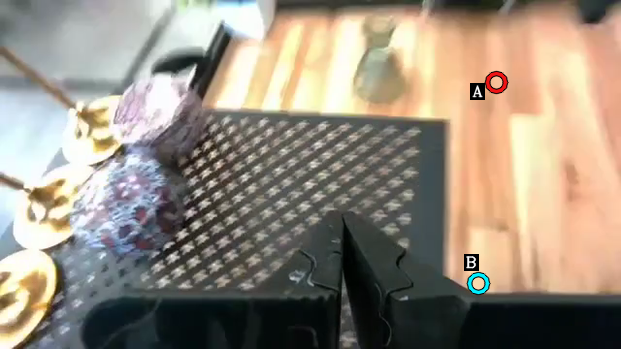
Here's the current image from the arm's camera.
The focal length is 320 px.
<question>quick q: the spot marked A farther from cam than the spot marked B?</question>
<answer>Yes</answer>
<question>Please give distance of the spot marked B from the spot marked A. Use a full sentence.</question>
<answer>The direct distance between the spot marked B and the spot marked A works out to 233 mm.</answer>
